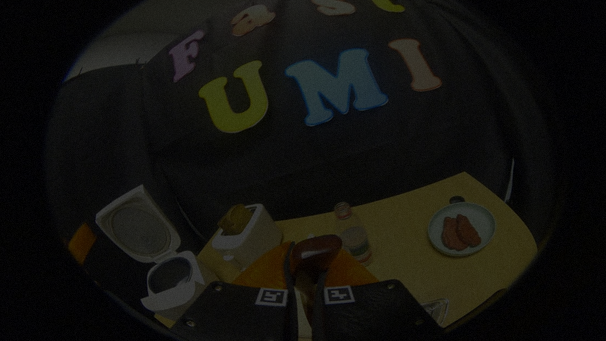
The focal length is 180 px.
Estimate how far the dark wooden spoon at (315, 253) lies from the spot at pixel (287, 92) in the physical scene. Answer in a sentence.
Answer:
It's about 72.5 cm.
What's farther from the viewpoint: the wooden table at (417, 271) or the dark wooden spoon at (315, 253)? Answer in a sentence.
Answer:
That would be the wooden table.
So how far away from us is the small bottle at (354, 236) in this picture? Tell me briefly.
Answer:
Depth: 33.9 cm.
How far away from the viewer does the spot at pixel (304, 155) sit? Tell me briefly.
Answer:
Close to 74.9 cm.
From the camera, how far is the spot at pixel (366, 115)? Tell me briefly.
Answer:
Around 65.2 cm.
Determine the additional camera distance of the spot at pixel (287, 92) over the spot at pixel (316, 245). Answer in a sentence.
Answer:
The spot at pixel (287, 92) is 58.1 cm farther back.
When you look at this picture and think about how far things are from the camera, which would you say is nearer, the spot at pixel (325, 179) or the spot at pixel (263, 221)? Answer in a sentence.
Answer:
The spot at pixel (263, 221) is closer to the camera.
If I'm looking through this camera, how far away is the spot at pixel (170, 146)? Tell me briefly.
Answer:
Estimated at 72.0 cm.
